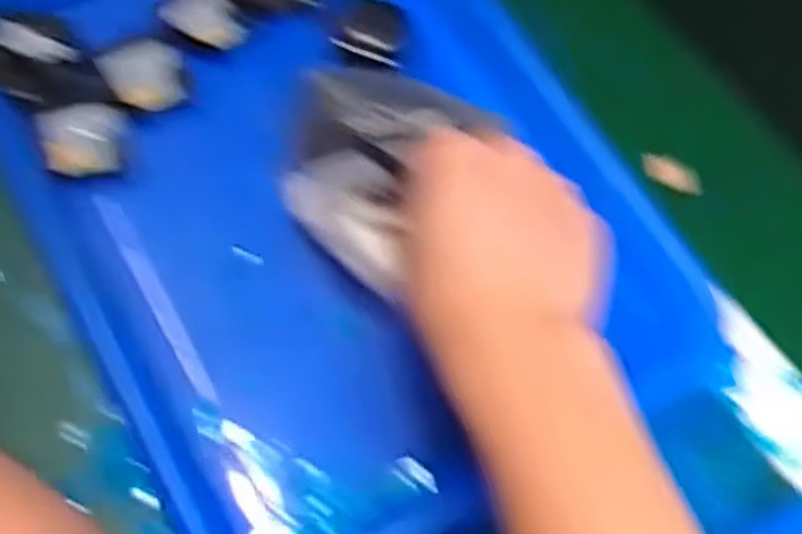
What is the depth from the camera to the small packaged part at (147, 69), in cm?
49.0
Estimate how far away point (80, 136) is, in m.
0.46
